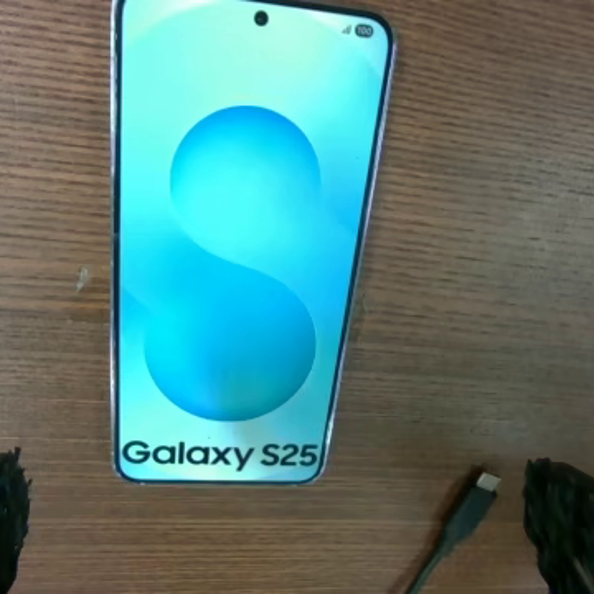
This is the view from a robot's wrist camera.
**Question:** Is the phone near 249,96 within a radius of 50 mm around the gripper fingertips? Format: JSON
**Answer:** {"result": false}

